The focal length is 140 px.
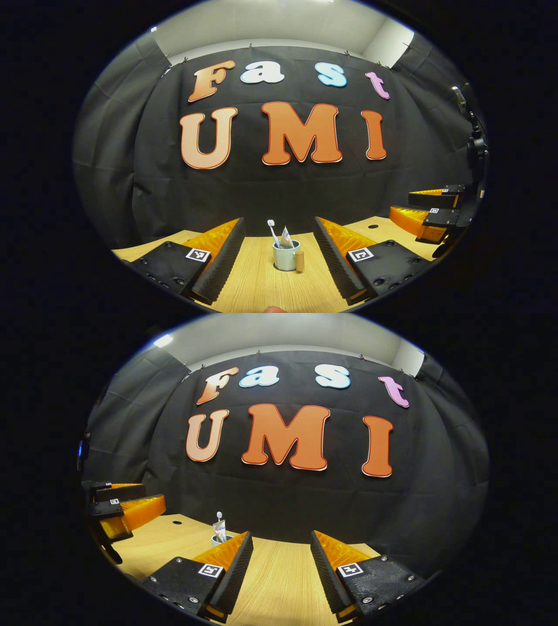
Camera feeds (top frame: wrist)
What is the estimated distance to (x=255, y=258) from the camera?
15.99 inches

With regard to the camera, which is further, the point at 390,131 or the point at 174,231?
the point at 390,131

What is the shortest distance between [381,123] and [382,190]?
455 millimetres

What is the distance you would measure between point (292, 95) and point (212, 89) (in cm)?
43.6

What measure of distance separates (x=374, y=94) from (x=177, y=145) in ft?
4.050

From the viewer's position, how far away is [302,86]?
2.084ft

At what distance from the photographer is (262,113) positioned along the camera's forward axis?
60.5cm

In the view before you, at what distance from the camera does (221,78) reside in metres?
0.629

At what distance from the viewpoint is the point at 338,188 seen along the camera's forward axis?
0.625 meters

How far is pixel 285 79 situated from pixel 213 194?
2.474 feet

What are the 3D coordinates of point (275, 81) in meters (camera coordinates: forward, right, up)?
(0.631, -0.015, 0.474)

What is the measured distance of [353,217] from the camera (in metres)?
0.641

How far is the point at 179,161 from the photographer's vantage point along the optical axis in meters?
0.573

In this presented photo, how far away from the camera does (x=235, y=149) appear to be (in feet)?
1.909

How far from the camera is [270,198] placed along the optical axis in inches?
23.36

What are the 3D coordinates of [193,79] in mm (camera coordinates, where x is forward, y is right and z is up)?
(628, -553, 596)

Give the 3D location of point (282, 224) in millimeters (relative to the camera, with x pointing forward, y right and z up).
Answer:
(603, 20, -347)

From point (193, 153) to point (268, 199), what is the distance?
1.383ft

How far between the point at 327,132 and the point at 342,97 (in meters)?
0.284
